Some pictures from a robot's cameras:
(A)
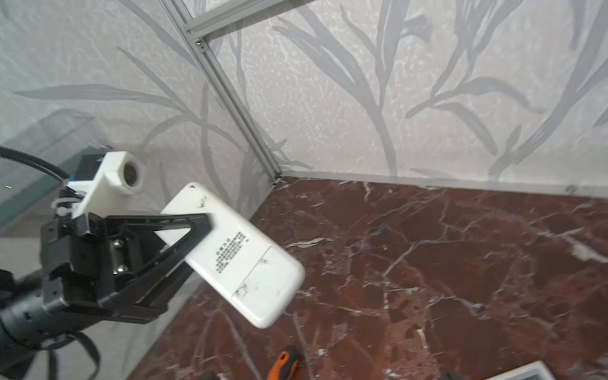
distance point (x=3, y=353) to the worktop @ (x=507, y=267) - 21.7 inches
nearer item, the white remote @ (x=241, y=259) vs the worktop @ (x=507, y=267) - the white remote
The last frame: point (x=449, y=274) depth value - 17.3 inches
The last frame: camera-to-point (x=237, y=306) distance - 8.7 inches
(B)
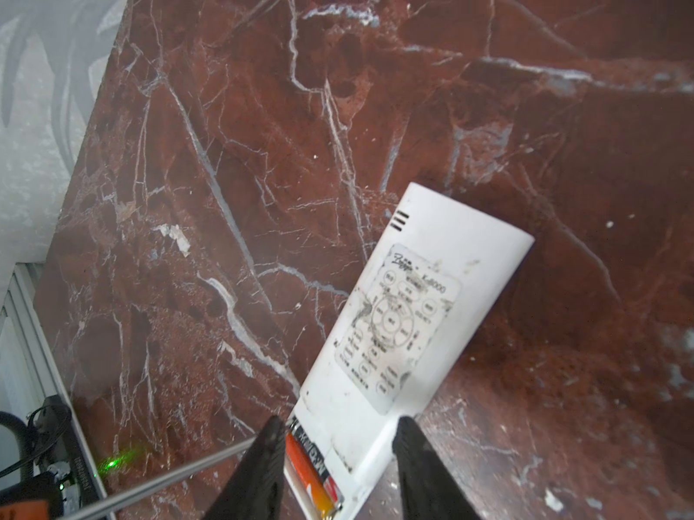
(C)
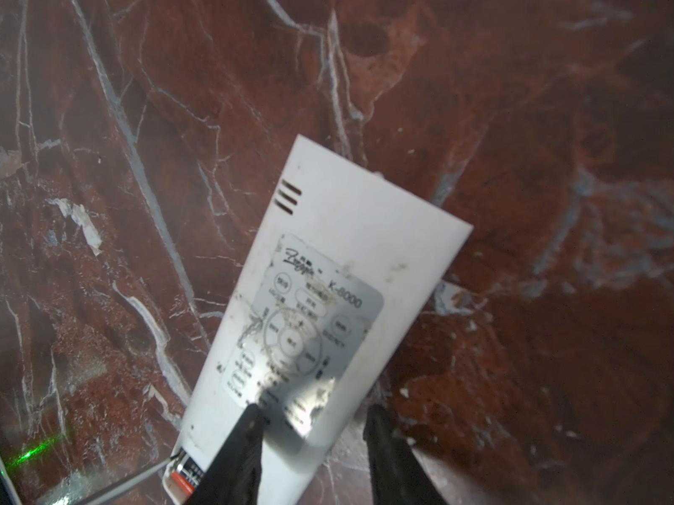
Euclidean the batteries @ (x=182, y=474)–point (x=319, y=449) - 2.8 inches
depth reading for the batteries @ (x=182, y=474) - 4.4 inches
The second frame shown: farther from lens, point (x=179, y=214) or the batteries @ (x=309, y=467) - point (x=179, y=214)
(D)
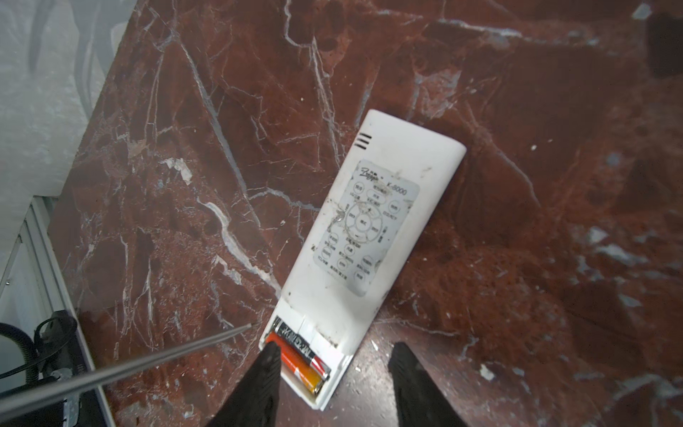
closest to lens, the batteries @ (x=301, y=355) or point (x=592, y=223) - point (x=592, y=223)
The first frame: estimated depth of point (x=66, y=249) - 8.4 inches
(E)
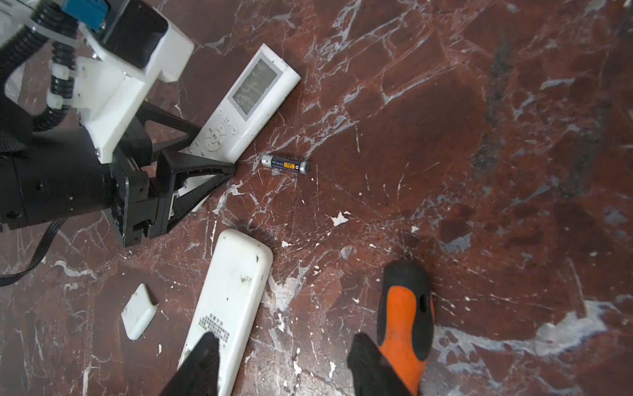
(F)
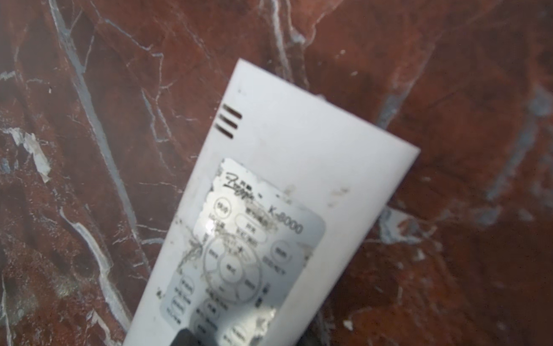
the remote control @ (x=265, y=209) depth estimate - 3.2 inches
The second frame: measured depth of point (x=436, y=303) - 4.6 inches
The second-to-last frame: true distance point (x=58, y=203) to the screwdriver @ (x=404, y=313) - 8.5 inches
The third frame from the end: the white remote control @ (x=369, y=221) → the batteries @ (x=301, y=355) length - 3.3 inches
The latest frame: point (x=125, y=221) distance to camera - 5.0 inches
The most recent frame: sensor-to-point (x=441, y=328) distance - 3.3 inches
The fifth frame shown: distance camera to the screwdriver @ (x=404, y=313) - 6.5 inches
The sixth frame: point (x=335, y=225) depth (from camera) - 3.0 inches
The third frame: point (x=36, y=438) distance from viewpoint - 7.4 inches
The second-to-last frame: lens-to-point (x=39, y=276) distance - 14.9 inches
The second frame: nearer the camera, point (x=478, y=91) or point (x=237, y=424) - point (x=478, y=91)
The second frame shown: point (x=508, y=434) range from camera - 4.8 inches
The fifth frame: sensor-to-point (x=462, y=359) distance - 7.1 inches
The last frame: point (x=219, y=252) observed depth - 3.4 inches
